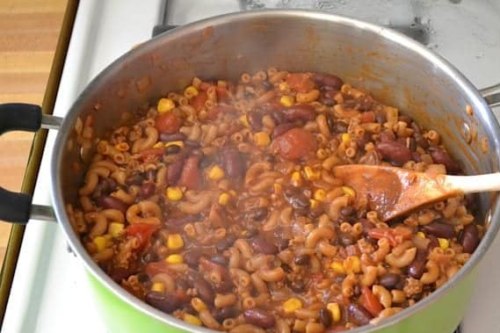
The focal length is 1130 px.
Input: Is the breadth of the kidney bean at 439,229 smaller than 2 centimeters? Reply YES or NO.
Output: YES
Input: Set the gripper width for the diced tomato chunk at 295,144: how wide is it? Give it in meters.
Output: around 0.026 meters
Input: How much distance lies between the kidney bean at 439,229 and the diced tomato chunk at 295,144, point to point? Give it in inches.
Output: around 4.1 inches
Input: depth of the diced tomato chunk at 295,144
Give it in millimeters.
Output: around 693 millimeters
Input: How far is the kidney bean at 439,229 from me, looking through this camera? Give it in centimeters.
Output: around 65.4 centimeters
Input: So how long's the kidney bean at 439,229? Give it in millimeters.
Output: around 20 millimeters
